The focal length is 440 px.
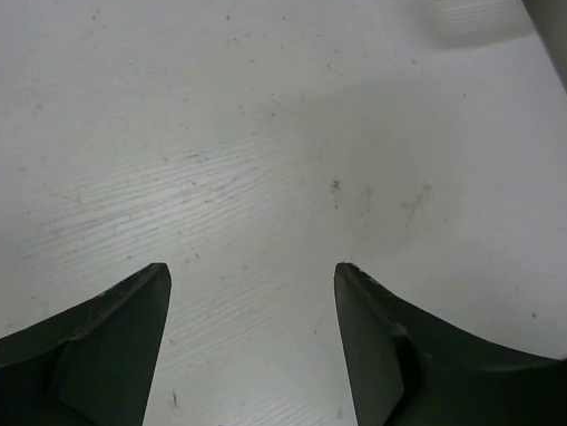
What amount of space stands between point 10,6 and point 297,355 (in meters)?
0.301

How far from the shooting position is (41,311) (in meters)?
0.241

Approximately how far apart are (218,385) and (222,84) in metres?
0.216

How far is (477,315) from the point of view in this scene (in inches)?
15.40

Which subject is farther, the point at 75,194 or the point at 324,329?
the point at 324,329

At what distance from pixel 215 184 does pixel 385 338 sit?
0.770 feet

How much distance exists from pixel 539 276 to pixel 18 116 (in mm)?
473

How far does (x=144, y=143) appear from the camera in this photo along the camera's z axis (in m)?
0.292

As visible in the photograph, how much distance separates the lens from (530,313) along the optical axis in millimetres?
423

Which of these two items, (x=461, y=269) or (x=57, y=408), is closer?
(x=57, y=408)

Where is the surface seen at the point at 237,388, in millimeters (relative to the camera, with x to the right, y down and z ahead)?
(-30, 115, 281)

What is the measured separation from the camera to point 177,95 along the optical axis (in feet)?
1.021

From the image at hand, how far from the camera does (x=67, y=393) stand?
0.074 metres

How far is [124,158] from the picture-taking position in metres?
0.283

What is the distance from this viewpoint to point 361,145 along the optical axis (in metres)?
0.377

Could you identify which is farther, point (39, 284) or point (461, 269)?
point (461, 269)

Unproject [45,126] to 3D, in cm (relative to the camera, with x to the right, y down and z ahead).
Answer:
(-14.9, -5.4, 26.5)

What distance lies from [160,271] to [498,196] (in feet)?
1.290

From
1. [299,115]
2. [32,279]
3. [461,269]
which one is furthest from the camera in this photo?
[461,269]

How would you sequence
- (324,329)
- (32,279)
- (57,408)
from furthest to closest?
1. (324,329)
2. (32,279)
3. (57,408)

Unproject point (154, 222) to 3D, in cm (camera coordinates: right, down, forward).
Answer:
(-8.5, 0.6, 28.2)

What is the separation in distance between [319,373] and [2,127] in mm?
262

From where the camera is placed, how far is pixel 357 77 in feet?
1.292
